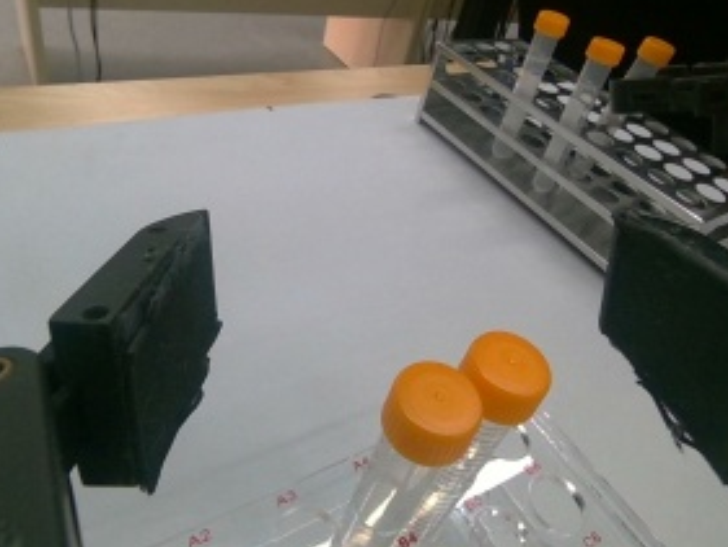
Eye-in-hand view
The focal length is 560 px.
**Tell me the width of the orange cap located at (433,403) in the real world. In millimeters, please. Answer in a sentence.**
The true width of the orange cap located at (433,403) is 20 millimeters.

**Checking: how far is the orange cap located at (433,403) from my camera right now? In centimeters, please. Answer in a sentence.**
The distance from the camera to the orange cap located at (433,403) is 12.2 centimeters.

